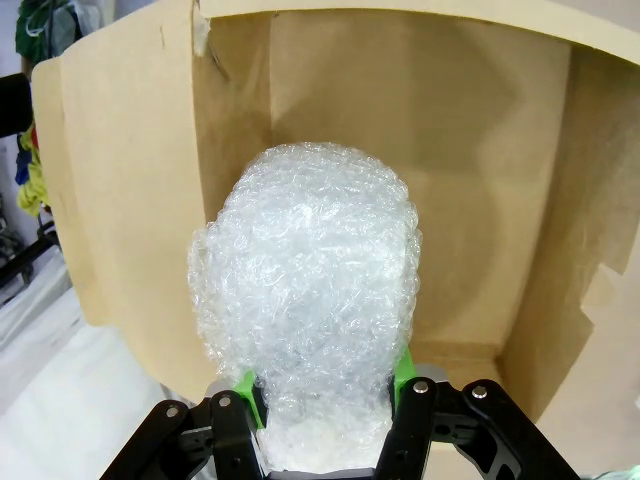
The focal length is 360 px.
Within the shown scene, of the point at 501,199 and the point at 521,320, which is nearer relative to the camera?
the point at 501,199

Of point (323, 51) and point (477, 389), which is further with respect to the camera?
point (323, 51)

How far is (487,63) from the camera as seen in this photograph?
17.2cm

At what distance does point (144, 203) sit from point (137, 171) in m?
0.016

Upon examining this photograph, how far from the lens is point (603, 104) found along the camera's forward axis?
0.433ft

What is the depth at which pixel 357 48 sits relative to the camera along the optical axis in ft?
0.593

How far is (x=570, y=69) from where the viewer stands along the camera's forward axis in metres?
0.160

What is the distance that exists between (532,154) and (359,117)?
0.108 meters

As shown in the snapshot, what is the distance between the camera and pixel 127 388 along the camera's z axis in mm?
1411

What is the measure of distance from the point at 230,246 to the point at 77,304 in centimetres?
151.3

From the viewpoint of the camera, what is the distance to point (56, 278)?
4.407ft

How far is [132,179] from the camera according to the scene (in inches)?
6.39

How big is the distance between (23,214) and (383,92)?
2091mm

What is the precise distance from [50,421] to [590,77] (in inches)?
59.63

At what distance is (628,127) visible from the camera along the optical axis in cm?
11.4

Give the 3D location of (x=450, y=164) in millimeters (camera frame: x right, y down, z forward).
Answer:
(75, -48, 203)

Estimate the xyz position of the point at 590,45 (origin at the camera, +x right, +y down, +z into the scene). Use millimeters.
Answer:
(90, -68, 85)

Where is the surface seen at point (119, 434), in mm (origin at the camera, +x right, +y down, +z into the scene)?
(-941, 870, 1332)

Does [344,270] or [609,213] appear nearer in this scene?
[344,270]

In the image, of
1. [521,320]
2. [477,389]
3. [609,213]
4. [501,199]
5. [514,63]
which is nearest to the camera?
[477,389]

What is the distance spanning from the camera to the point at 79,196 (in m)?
0.220

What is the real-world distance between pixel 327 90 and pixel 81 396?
1.462m

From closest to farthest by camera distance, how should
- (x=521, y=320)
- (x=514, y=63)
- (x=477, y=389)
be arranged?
(x=477, y=389), (x=514, y=63), (x=521, y=320)
